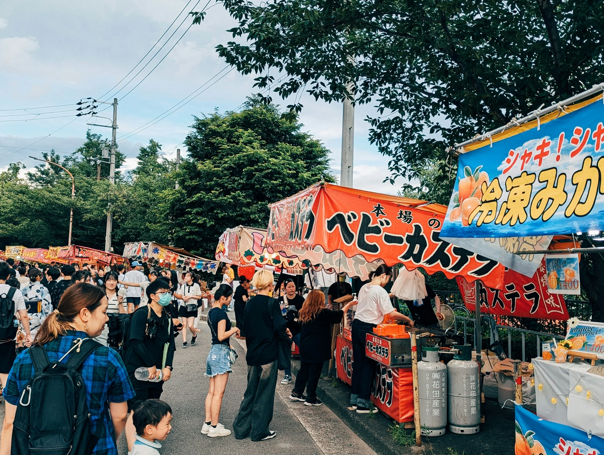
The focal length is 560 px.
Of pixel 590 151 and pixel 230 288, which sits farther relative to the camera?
pixel 230 288

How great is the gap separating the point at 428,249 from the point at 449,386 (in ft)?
5.29

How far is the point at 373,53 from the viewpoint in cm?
966

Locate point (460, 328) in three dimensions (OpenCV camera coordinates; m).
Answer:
(3.53, 2.23, 12.18)

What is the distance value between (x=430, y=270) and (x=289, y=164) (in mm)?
22417

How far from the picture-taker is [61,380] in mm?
2768

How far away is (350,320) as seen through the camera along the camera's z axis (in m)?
9.28

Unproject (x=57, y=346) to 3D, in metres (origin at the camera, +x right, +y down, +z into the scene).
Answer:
(-1.21, 0.60, 2.92)

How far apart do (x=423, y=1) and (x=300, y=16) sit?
6.40 ft

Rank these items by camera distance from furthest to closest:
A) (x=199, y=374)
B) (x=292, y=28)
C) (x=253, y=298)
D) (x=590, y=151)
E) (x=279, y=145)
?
(x=279, y=145)
(x=199, y=374)
(x=292, y=28)
(x=253, y=298)
(x=590, y=151)

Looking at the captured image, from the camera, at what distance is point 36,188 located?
159 feet

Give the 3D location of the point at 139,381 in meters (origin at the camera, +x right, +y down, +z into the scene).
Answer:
(-1.64, 1.57, 5.86)

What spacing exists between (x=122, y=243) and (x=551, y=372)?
42402 millimetres

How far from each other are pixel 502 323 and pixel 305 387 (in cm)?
368

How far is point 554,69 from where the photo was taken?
7.11 metres

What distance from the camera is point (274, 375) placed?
6.87 m

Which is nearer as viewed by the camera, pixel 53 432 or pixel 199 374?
pixel 53 432

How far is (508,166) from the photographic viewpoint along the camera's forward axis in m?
4.73

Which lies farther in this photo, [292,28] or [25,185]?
[25,185]

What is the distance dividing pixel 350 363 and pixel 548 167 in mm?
5551

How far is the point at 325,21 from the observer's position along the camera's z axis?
328 inches

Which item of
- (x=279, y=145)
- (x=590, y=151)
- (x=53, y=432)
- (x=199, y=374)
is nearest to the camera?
(x=53, y=432)

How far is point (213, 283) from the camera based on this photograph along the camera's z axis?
29.3 meters
